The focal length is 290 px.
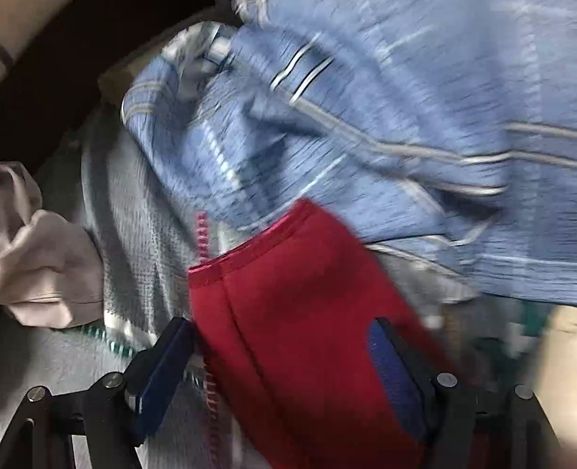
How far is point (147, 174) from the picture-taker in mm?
122

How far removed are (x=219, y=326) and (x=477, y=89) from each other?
0.146 meters

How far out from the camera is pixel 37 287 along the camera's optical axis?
0.077 meters

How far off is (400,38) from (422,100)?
3.5cm

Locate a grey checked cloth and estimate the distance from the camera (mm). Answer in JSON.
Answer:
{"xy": [138, 228], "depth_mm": 112}

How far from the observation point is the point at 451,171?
113mm

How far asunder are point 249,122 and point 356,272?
0.267 feet

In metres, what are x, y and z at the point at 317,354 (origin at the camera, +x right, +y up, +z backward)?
(0.011, -0.046, -0.104)

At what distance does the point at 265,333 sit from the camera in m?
0.104

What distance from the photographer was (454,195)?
119mm

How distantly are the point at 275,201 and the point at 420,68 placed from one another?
94 mm

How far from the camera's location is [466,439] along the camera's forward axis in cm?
4.5

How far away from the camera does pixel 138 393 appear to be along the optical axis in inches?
2.40

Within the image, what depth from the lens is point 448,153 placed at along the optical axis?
11.1 centimetres

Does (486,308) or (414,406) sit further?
(486,308)

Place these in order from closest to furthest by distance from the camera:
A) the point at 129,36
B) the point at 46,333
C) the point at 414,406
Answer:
the point at 414,406 < the point at 46,333 < the point at 129,36

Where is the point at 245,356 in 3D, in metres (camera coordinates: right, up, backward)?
(-0.016, -0.045, -0.099)

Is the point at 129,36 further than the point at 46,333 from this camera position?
Yes
